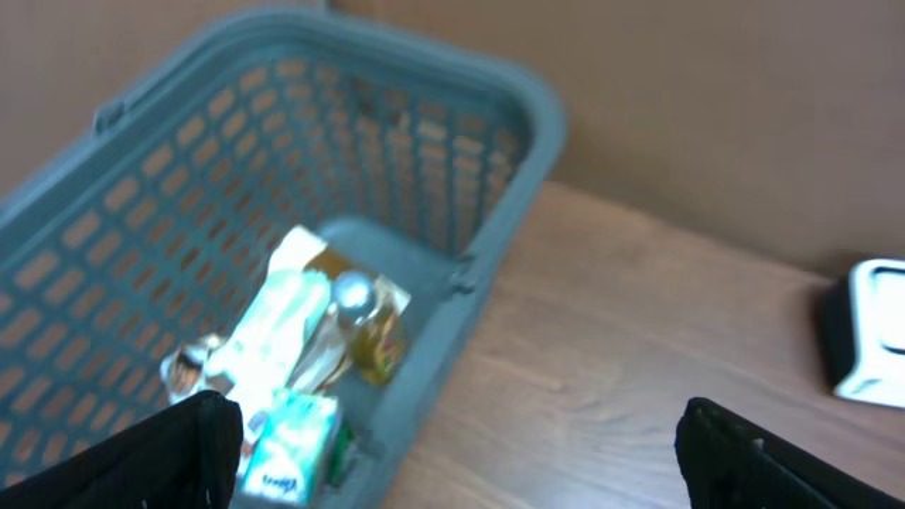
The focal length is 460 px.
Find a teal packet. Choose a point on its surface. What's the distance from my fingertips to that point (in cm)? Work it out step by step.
Where the fingertips would meet: at (449, 418), depth ≈ 9.5 cm
Teal packet: at (287, 467), depth ≈ 32.0 cm
Forward = object depth - fingertip depth = 32.0 - 9.5 = 22.5 cm
Right of the fingertips ≈ -11.5 cm
Down from the fingertips ≈ 11.5 cm
Total distance = √(forward² + right² + down²) = √(22.5² + (-11.5)² + 11.5²) = 27.8 cm
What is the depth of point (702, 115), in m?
0.470
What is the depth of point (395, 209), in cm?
50.6
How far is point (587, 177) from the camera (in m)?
0.620
